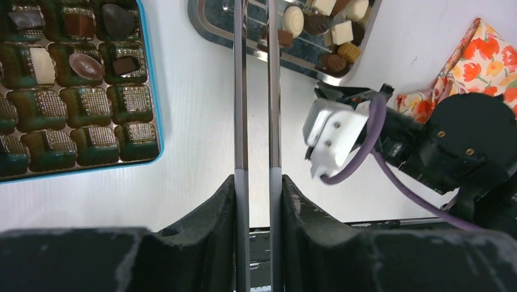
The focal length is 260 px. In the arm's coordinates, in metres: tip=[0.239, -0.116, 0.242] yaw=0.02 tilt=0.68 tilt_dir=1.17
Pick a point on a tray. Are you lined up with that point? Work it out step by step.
Tray: pixel (209, 21)
Spot straight below the gripper: (207, 118)
Offset right in the image ≈ 0.008 m
Offset up in the image ≈ 0.123 m
Image right, in the arm's axes = (cos(yaw), sin(yaw)) = (cos(0.02), sin(0.02)) = (1.000, 0.020)
Image up, in the arm's axes = (-sin(yaw), cos(yaw)) = (-0.020, 1.000)
Move = offset right × image right + offset up × image up = 0.008 × (1.000, 0.020) + 0.123 × (-0.020, 1.000) = (0.006, 0.123) m
Goal = tip + move = (0.239, -0.116) + (0.006, 0.123) = (0.245, 0.007) m
Distance to move = √(0.006² + 0.123²) = 0.123 m
Lined up (within 0.02 m)? 0.123 ≥ 0.02, so no
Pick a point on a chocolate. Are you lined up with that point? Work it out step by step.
Chocolate: pixel (85, 65)
Spot straight below the gripper: (207, 118)
Offset right in the image ≈ -0.128 m
Offset up in the image ≈ 0.070 m
Image right, in the arm's axes = (cos(yaw), sin(yaw)) = (cos(0.02), sin(0.02)) = (1.000, 0.020)
Image up, in the arm's axes = (-sin(yaw), cos(yaw)) = (-0.020, 1.000)
Move = offset right × image right + offset up × image up = -0.128 × (1.000, 0.020) + 0.070 × (-0.020, 1.000) = (-0.129, 0.067) m
Goal = tip + move = (0.239, -0.116) + (-0.129, 0.067) = (0.110, -0.049) m
Distance to move = √((-0.129)² + 0.067²) = 0.145 m
Lined up (within 0.02 m)? 0.145 ≥ 0.02, so no
